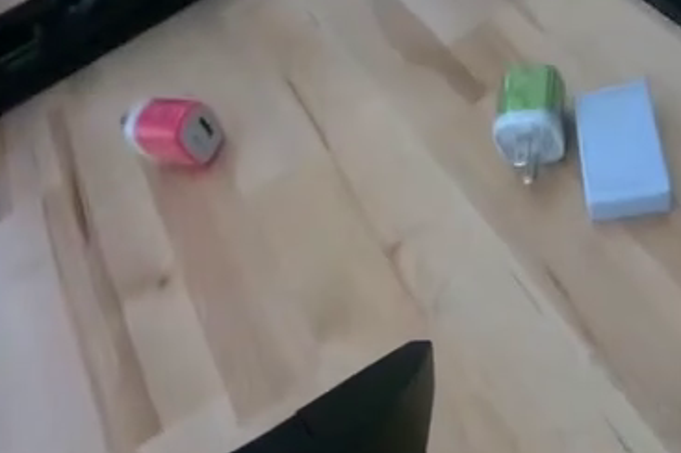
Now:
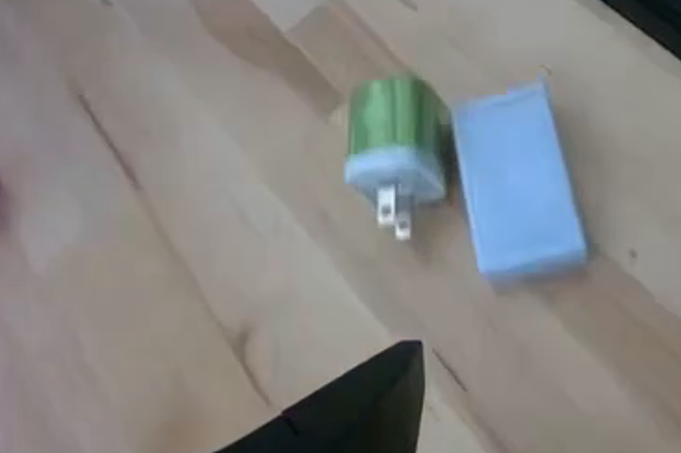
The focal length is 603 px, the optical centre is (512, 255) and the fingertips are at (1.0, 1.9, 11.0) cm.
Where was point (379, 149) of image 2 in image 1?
[522, 110]
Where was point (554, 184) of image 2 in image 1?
[650, 147]
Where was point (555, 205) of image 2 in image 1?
[649, 161]
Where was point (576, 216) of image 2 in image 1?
[665, 170]
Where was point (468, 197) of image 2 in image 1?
[583, 153]
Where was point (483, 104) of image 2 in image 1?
[598, 92]
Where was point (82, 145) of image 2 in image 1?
[287, 114]
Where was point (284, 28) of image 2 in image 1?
[447, 42]
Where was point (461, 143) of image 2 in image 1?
[579, 119]
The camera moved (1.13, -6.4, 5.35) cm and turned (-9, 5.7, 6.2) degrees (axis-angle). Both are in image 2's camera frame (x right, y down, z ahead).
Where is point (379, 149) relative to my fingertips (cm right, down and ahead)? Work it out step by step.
In image 1: (522, 110)
Lens distortion: small
Corrected for the turn = (522, 110) rotated by (9, -5.7, -6.2) degrees = (439, 7)
Disparity in y = 7 - 149 = -142 px
Pixels from centre = 7 - 255 = -248 px
Depth = (focal length × move down - pixels from centre × move ahead) / disparity = (603 × (-6.4) - (-248) × 5.35) / (-142) = (-3859.2 - (-1326.8)) / (-142) = -2532.4 / (-142) = 17.8 cm
Right of the camera = (x - centre x) × depth / focal length = (379 - 512) × 17.8 / 603 = -3.9 cm
Down from the camera = (y - centre y) × depth / focal length = (149 - 255) × 17.8 / 603 = -3.1 cm
From the fingertips = (right, down, depth) - fingertips = (-3.9, -3.1, 17.8) - (1.0, 1.9, 11.0) = (-4.9, -5.0, 6.8) cm
Between the fingers? no
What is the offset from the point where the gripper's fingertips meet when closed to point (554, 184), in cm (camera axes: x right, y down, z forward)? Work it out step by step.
In image 1: (650, 147)
Lens distortion: small
Corrected for the turn = (650, 147) rotated by (9, -5.7, -6.2) degrees = (575, 37)
Disparity in y = 37 - 184 = -147 px
Pixels from centre = 37 - 255 = -218 px
Depth = (focal length × move down - pixels from centre × move ahead) / disparity = (603 × (-6.4) - (-218) × 5.35) / (-147) = (-3859.2 - (-1166.3)) / (-147) = -2692.9 / (-147) = 18.3 cm
Right of the camera = (x - centre x) × depth / focal length = (554 - 512) × 18.3 / 603 = 1.3 cm
Down from the camera = (y - centre y) × depth / focal length = (184 - 255) × 18.3 / 603 = -2.2 cm
From the fingertips = (right, down, depth) - fingertips = (1.3, -2.2, 18.3) - (1.0, 1.9, 11.0) = (0.3, -4.1, 7.3) cm
Between the fingers? no
